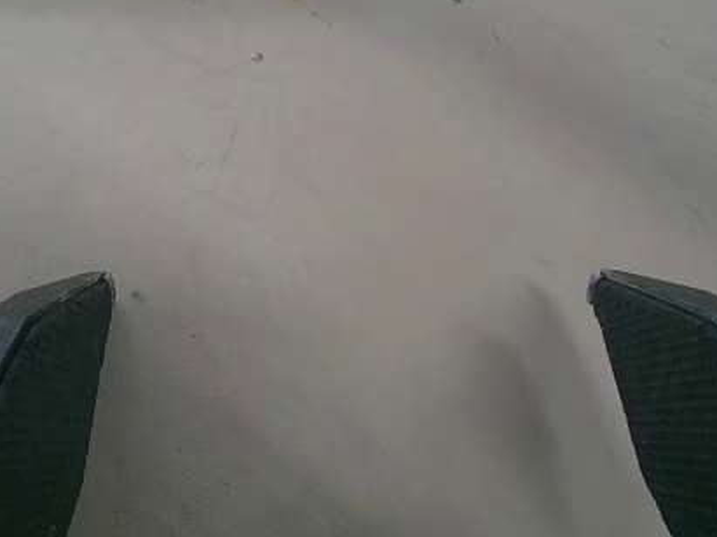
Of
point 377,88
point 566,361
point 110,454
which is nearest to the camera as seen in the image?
point 110,454

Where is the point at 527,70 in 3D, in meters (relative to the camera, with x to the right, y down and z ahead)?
(0.036, -0.042, 0.150)

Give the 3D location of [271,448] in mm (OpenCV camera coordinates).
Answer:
(-12, 24, 93)

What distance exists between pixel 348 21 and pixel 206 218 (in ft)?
0.198

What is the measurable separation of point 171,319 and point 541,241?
0.065 metres

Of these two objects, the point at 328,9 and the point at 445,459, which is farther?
the point at 328,9

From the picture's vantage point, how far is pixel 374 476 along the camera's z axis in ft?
0.304

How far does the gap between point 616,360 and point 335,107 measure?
0.218 feet

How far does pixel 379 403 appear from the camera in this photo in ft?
0.323

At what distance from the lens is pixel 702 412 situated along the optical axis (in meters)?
0.076

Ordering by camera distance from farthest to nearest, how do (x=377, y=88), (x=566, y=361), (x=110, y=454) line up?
(x=377, y=88), (x=566, y=361), (x=110, y=454)

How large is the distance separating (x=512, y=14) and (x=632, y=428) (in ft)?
0.326

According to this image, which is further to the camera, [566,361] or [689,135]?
[689,135]

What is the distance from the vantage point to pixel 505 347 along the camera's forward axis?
10.8 centimetres

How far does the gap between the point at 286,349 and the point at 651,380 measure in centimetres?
4.8

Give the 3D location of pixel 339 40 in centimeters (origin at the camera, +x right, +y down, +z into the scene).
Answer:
(-0.4, -4.7, 14.2)

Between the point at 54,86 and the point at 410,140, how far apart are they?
0.065 metres

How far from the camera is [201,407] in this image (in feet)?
0.308

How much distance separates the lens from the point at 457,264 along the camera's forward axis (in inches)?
4.54

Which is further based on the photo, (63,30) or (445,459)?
(63,30)

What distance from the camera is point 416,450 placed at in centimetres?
9.6

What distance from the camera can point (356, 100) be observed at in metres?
0.134

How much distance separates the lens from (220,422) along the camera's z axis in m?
0.093
